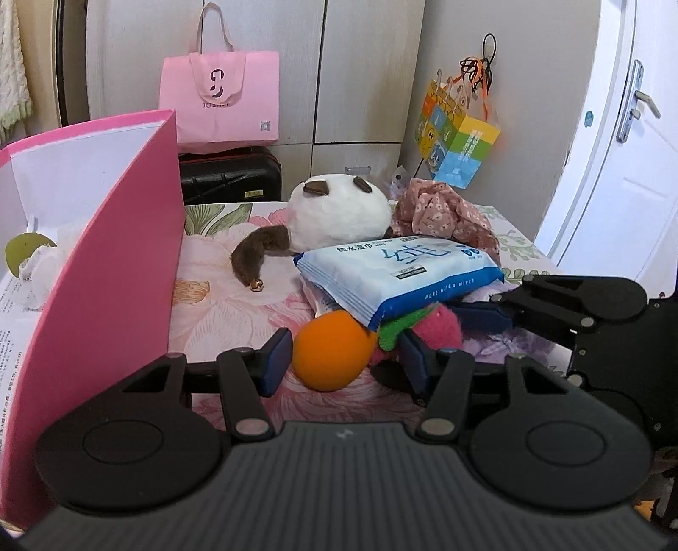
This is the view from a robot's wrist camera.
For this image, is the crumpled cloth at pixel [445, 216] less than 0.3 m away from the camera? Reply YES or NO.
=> YES
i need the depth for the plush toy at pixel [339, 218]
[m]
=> Approximately 0.224 m
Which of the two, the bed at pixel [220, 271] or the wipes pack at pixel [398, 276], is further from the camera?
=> The bed
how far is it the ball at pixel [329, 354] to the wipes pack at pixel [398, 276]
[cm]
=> Approximately 5.3 cm
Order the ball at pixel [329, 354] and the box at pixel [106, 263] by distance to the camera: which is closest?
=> The box
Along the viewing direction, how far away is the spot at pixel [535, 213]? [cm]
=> Approximately 59.9 cm
